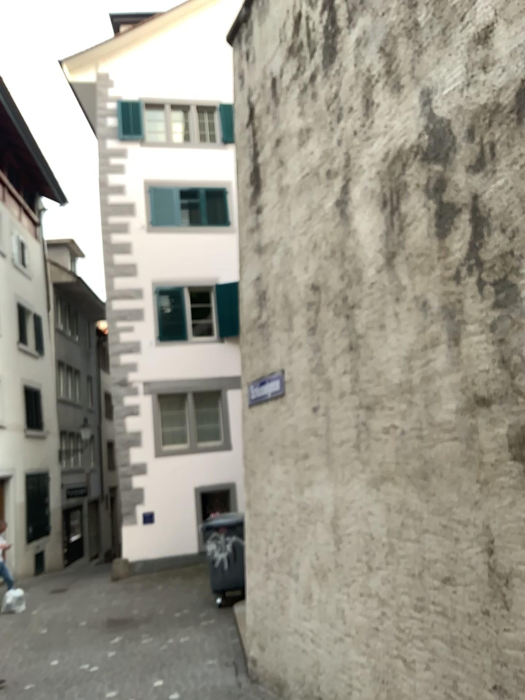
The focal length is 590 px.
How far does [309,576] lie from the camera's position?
15.0ft

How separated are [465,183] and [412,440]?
1446mm

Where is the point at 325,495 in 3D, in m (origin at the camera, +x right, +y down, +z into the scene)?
(0.46, 1.09, 4.38)

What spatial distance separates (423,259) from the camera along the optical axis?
334cm

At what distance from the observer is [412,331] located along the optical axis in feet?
11.3

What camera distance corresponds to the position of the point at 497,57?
2.85m

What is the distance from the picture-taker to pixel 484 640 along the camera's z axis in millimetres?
2834

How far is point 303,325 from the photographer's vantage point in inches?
192

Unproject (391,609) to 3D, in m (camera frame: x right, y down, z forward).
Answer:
(0.77, 1.58, 3.55)

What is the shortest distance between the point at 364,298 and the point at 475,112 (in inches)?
53.6

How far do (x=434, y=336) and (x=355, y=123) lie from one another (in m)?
1.79

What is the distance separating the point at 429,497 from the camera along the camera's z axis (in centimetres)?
326

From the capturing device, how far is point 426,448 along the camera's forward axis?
10.8 ft

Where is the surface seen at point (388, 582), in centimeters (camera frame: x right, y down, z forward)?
(76, 143, 358)

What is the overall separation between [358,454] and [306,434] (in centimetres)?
82

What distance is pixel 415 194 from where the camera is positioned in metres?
3.43

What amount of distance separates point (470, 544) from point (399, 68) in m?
2.81

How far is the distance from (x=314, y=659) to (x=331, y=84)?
438 centimetres
